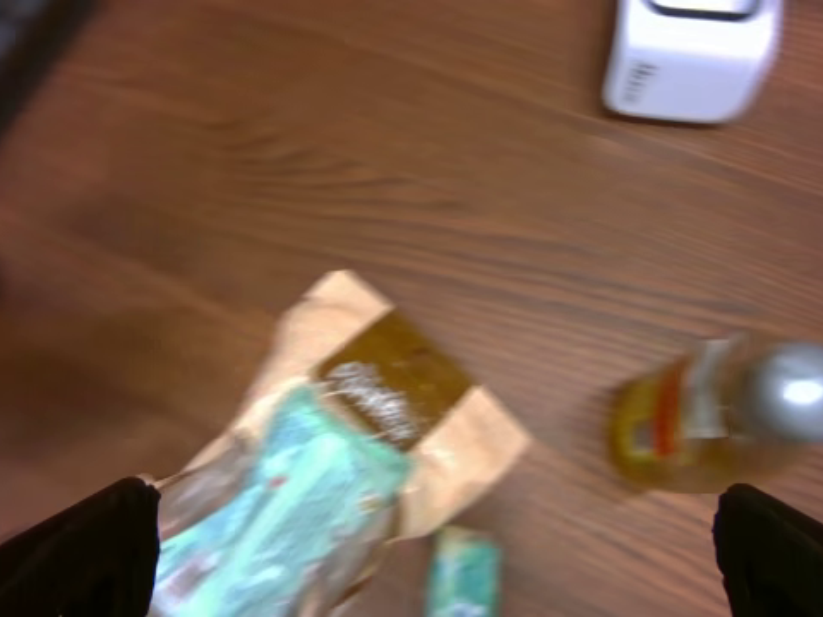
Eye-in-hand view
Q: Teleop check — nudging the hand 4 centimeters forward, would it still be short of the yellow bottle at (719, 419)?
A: Yes
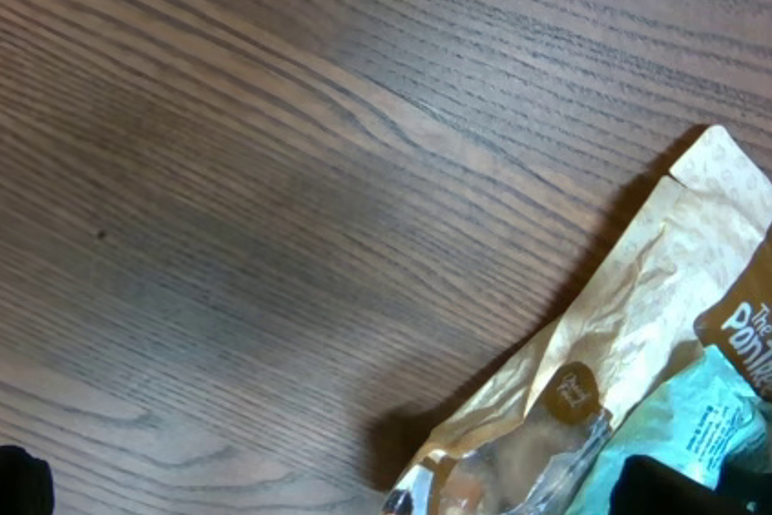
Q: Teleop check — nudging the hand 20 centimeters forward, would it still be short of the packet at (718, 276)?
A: No
